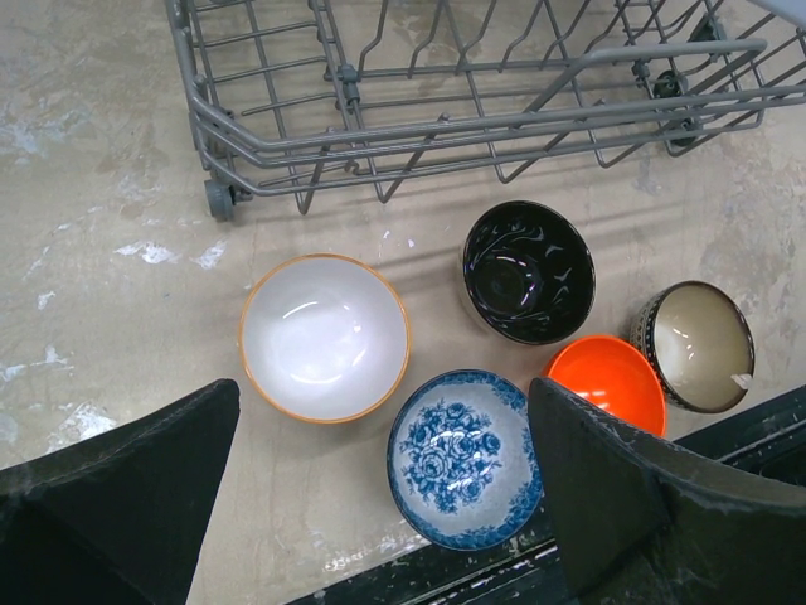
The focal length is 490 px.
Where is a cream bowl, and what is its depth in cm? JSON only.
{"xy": [325, 333], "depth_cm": 35.7}
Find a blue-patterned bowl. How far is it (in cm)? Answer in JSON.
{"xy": [466, 484], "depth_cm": 37.2}
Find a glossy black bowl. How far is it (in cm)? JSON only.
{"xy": [527, 264], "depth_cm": 41.6}
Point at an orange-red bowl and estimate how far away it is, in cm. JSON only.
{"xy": [602, 368], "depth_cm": 40.2}
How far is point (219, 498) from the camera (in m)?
0.332
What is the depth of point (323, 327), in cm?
35.7
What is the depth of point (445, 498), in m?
0.363
